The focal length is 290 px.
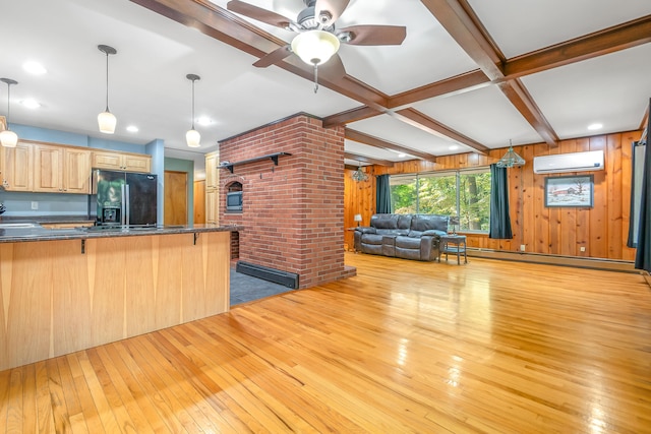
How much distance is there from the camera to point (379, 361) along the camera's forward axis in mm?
2045

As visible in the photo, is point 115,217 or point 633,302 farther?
point 115,217

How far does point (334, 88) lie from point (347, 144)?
129 inches

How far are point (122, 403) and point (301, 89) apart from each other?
3060mm

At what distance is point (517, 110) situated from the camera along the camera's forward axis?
3867 mm

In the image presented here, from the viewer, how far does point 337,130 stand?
441 cm

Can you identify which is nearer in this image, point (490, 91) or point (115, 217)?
point (490, 91)

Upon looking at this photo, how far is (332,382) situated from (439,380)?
26.8 inches

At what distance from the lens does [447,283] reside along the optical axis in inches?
168

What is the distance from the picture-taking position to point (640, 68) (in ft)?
9.16

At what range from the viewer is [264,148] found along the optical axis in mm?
4566

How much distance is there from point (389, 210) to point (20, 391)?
24.8 ft

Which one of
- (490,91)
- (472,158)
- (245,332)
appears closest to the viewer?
(245,332)

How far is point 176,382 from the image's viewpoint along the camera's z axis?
1792mm

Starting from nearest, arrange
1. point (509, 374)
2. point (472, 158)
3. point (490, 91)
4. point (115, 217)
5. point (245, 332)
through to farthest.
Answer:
point (509, 374)
point (245, 332)
point (490, 91)
point (115, 217)
point (472, 158)

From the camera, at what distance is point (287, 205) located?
4102 millimetres

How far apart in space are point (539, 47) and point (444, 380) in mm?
2739

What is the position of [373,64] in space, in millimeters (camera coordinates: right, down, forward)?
(444, -1403, 2641)

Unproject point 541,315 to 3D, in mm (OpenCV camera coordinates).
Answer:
(2225, 1016, 2957)

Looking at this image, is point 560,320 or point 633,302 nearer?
point 560,320

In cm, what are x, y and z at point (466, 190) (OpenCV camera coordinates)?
(348, -65, 709)

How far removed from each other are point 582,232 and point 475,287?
10.5 ft

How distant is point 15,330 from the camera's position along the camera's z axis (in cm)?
196
